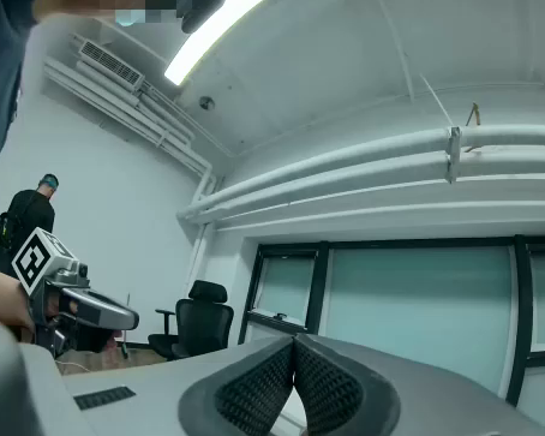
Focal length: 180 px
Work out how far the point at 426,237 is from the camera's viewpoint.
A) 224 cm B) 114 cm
B) 114 cm
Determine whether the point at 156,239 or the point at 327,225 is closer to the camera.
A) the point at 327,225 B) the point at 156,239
A) the point at 327,225
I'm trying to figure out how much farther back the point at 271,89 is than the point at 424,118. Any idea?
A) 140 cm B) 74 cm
B) 74 cm
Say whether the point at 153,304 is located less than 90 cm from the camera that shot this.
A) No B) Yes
A) No
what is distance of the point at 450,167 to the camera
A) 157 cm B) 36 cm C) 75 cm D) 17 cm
C) 75 cm
